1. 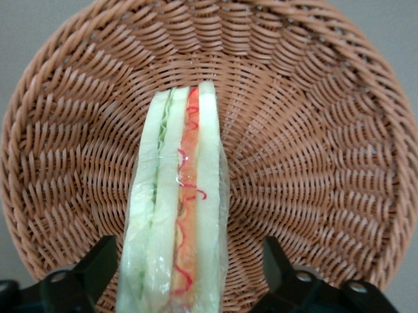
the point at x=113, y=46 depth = 6.9 in.
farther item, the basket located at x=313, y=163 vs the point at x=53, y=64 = The basket located at x=313, y=163.
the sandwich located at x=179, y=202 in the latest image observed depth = 5.2 in.
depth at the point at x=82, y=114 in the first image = 8.0 in.
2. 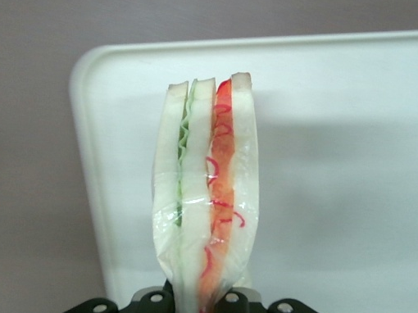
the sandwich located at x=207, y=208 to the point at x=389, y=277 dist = 9.3 in.
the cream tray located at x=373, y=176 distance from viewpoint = 9.8 in.
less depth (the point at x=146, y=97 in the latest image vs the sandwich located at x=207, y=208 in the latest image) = The sandwich located at x=207, y=208 in the latest image.
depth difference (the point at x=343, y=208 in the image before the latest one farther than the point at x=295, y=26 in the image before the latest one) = 2.1 in.
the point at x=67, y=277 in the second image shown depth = 11.8 in.
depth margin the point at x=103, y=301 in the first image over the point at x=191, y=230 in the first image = 3.5 in.
